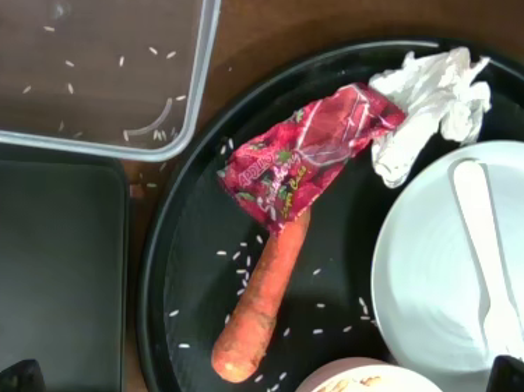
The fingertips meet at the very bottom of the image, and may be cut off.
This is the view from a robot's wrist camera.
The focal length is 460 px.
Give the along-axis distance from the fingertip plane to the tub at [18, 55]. 9.3 inches
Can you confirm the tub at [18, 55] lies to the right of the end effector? no
